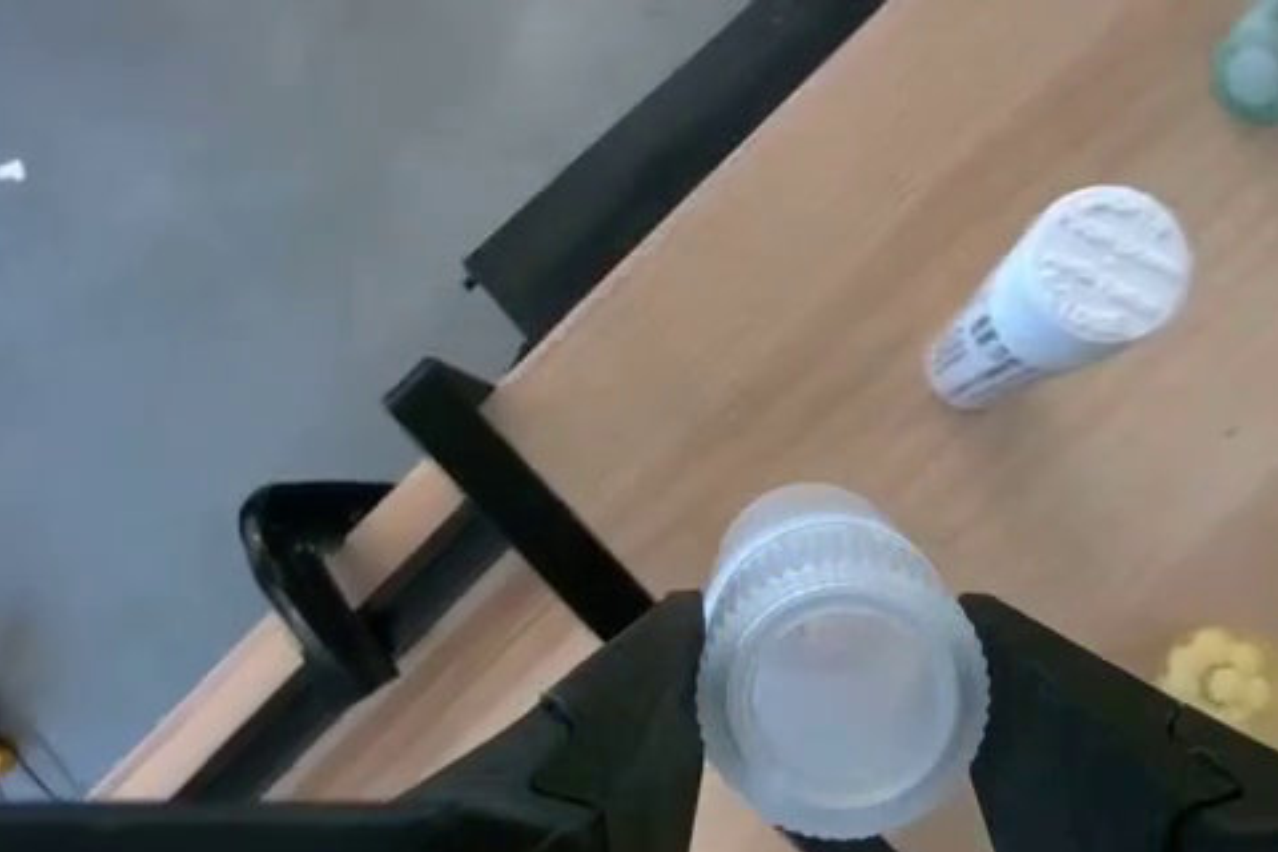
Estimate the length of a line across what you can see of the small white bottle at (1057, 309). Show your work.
True size ≈ 1.6 cm
Endpoints: (1020, 242), (1087, 363)
Size in pixels = √((1087 − 1020)² + (363 − 242)²) = 138 px
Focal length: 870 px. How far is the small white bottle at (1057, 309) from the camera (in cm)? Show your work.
Distance = focal length × true size / size in pixels = 870 × 1.6 / 138 = 10.1 cm
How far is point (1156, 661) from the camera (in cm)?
16.3
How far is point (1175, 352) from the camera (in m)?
0.165
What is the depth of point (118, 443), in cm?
118.2
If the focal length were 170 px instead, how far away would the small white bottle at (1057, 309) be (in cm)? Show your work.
Distance = focal length × true size / size in pixels = 170 × 1.6 / 138 = 2.0 cm
